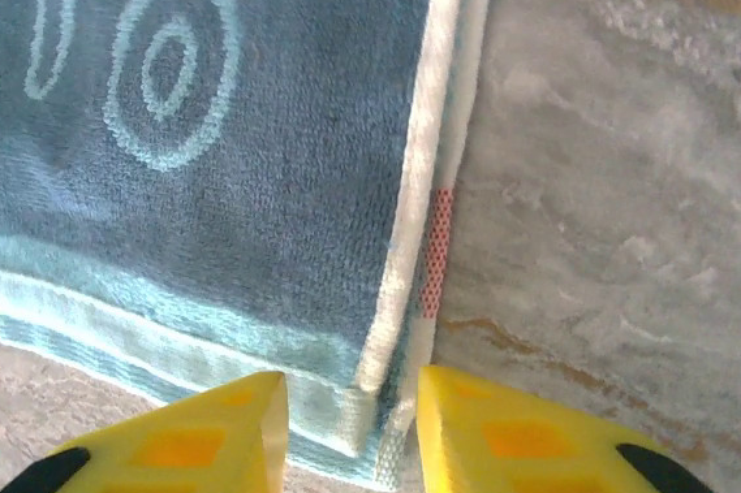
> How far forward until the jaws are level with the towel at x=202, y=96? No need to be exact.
5 centimetres
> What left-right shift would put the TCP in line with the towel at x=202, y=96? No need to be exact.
3 centimetres left
